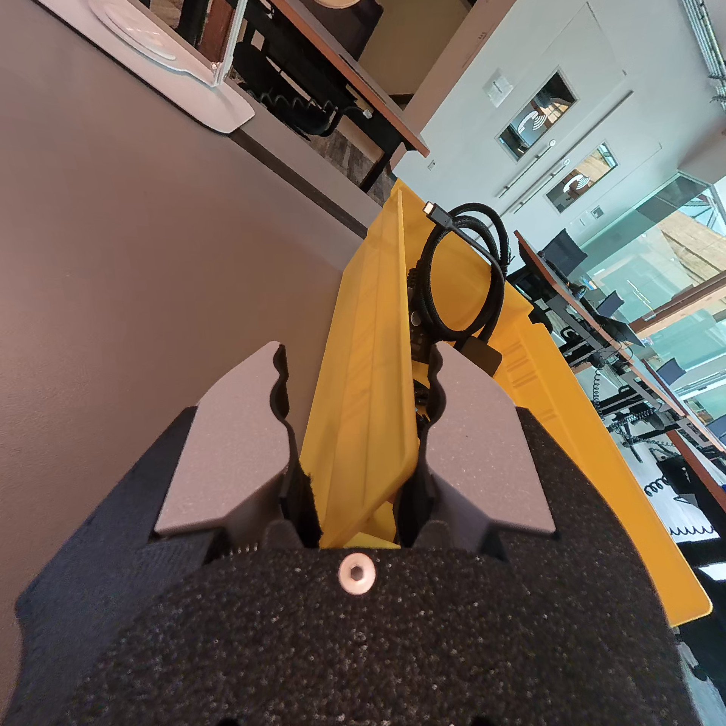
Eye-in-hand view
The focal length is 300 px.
> For this photo, is the yellow bin @ 365,393 or the spot at 184,83 closer to the camera?
A. the yellow bin @ 365,393 B. the spot at 184,83
A. the yellow bin @ 365,393
> Out of the spot at 161,120 and the spot at 118,267, which is closer in?
A. the spot at 118,267 B. the spot at 161,120
A. the spot at 118,267
> How far off is the spot at 313,396 from whoever took this picture?
A. 104 mm B. 289 mm C. 147 mm D. 206 mm
D. 206 mm
> Measured from the camera, is the spot at 532,162 farther than the spot at 533,482?
A. No B. Yes
B. Yes
> At what distance from the camera does the spot at 136,385 appear?
A. 141 mm B. 258 mm C. 77 mm D. 473 mm
A. 141 mm
